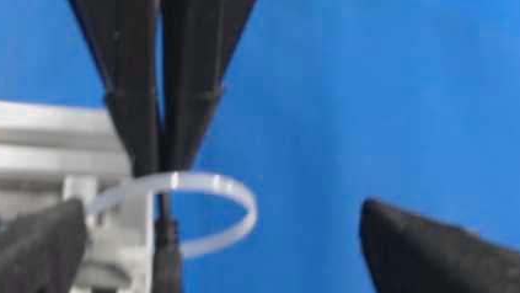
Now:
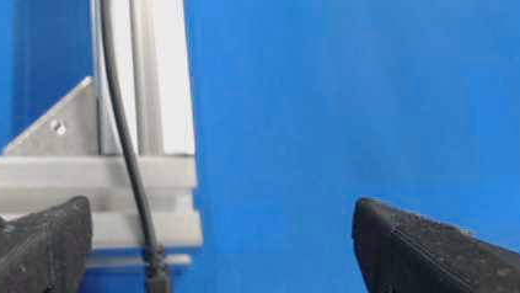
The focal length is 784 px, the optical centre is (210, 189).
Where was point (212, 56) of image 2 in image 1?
out of view
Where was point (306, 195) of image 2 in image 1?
out of view
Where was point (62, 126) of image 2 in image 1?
out of view
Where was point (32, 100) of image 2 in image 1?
out of view
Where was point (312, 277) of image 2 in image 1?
out of view
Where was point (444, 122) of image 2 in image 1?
out of view
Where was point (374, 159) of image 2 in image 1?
out of view
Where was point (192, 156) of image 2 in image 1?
out of view
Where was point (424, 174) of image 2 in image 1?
out of view
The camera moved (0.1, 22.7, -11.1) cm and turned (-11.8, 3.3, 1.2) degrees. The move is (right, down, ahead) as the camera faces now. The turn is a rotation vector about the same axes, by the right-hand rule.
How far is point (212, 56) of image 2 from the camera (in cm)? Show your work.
Match in image 1: out of view, so can't triangulate
Estimated depth ≈ 27.6 cm
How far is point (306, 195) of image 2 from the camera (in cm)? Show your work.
Match in image 1: out of view, so can't triangulate
Estimated depth ≈ 26.2 cm
